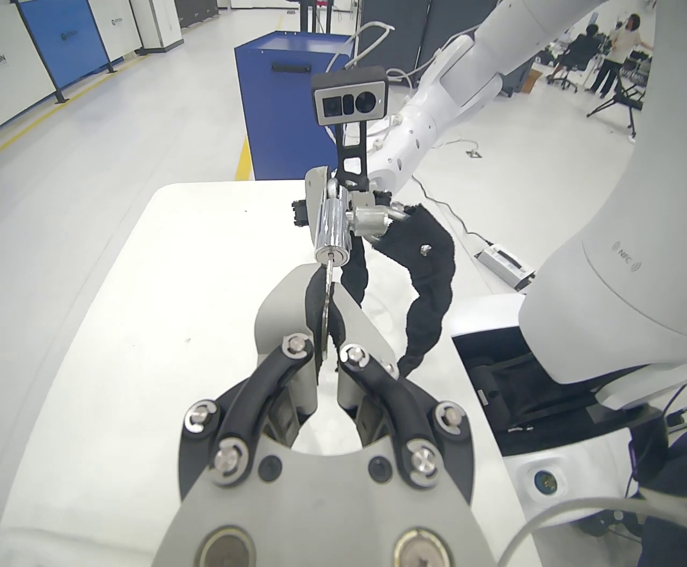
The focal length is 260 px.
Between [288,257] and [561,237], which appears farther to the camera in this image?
[561,237]

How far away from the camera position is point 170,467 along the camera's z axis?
28.8 centimetres

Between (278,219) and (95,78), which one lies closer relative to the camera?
(278,219)

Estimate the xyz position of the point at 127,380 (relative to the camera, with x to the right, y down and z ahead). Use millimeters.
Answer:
(-282, 130, 347)

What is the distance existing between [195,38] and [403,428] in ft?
23.070

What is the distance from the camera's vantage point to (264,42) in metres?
0.934

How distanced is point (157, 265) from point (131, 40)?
5689 mm

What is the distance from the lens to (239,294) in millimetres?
452

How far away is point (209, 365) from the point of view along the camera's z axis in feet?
1.209

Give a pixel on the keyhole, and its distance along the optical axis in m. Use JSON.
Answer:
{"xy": [331, 261], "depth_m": 0.142}

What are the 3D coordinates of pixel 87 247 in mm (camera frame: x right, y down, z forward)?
(-1342, -227, 1358)

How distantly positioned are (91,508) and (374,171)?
1.744 feet

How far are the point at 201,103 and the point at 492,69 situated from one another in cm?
327.6

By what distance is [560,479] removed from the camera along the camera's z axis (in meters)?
0.480

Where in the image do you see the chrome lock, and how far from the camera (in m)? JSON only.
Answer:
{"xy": [333, 226], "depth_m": 0.142}

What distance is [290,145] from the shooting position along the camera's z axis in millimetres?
1080

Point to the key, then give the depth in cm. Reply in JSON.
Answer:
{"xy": [326, 306], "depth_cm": 12.3}

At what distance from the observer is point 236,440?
0.206 feet

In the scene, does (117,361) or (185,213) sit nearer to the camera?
(117,361)

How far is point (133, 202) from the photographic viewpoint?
1607 mm
